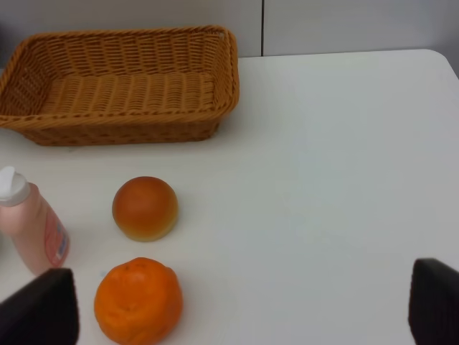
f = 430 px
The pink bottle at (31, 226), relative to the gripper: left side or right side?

In this image, the pink bottle at (31, 226) sits on the gripper's left.

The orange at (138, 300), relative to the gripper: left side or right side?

In this image, the orange at (138, 300) sits on the gripper's left.

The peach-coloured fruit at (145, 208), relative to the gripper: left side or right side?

In this image, the peach-coloured fruit at (145, 208) sits on the gripper's left.

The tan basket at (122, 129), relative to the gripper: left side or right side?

In this image, the tan basket at (122, 129) sits on the gripper's left.

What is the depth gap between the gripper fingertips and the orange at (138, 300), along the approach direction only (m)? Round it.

The forward offset of the orange at (138, 300) from the gripper's fingertips along the gripper's axis is 0.18 m.

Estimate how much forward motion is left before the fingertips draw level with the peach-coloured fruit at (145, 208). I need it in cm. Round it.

To be level with the peach-coloured fruit at (145, 208), the gripper must still advance 28 cm.

